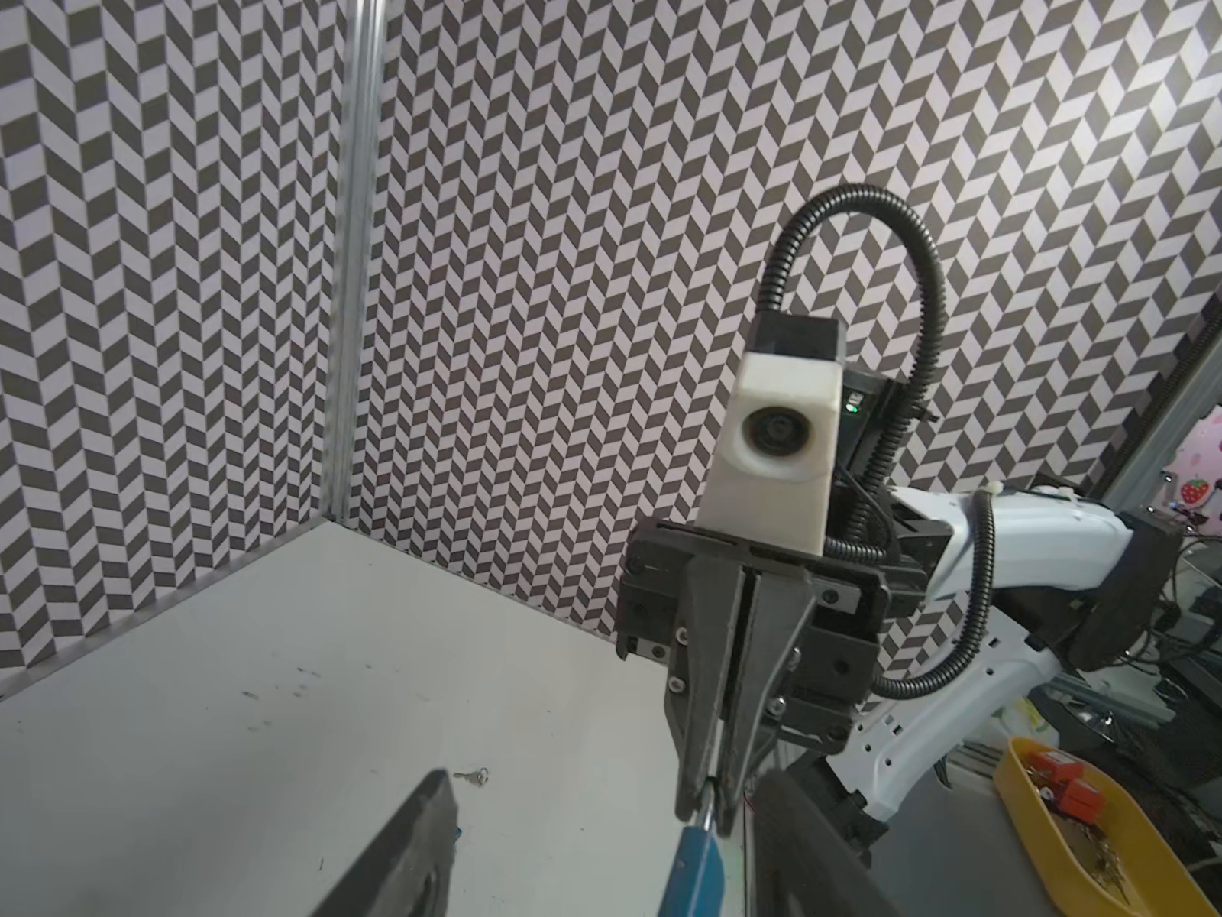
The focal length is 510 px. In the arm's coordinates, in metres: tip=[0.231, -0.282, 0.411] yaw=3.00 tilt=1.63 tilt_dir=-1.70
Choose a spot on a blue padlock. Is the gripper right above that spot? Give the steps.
Blue padlock: pixel (691, 873)
Spot straight below the gripper: below the picture
Error right in the picture ≈ 0.032 m
Error up in the picture ≈ 0.015 m
Picture right, in the arm's axes = (cos(yaw), sin(yaw)) = (cos(3.00), sin(3.00)) = (-0.990, 0.141)
Picture up, in the arm's axes = (-sin(yaw), cos(yaw)) = (-0.141, -0.990)
Move = error right · picture right + error up · picture up = 0.032 · (-0.990, 0.141) + 0.015 · (-0.141, -0.990) = (-0.034, -0.010) m
Target = tip + move = (0.231, -0.282) + (-0.034, -0.010) = (0.197, -0.292) m
Length of the move = √((-0.034)² + (-0.010)²) = 0.035 m
Lined up (within 0.02 m)? 0.035 ≥ 0.02, so no
